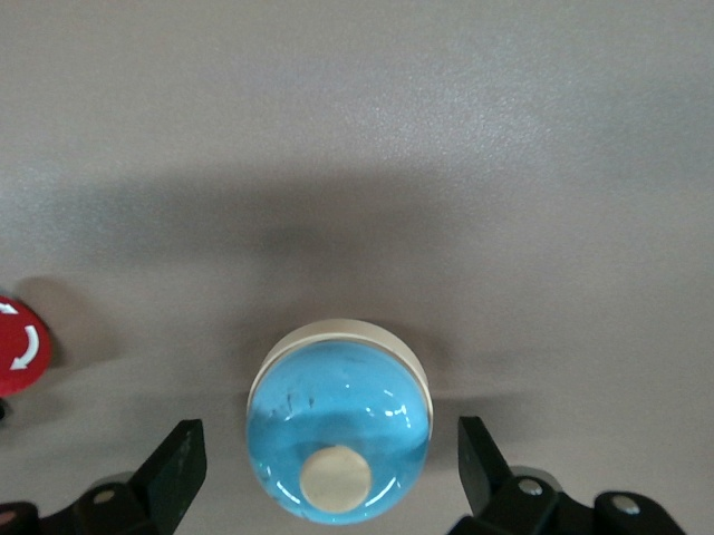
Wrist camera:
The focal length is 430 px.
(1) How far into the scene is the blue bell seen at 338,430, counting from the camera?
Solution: 12.1cm
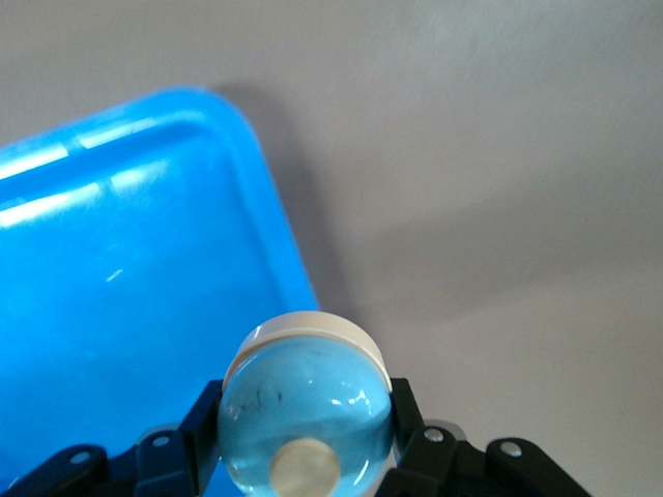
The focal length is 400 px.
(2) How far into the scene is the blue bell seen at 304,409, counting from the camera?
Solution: 11.8cm
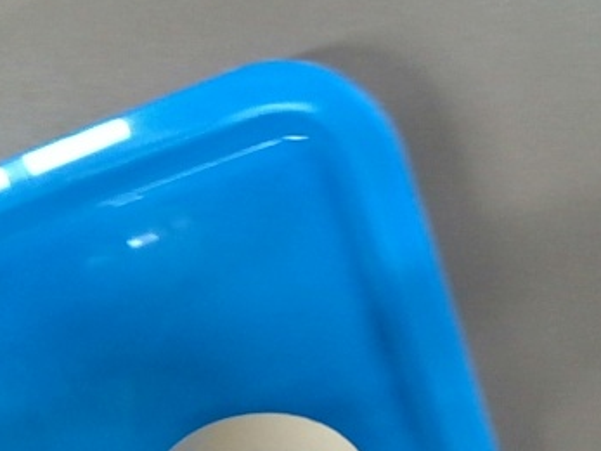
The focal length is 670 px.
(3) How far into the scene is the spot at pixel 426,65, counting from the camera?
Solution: 21.5cm
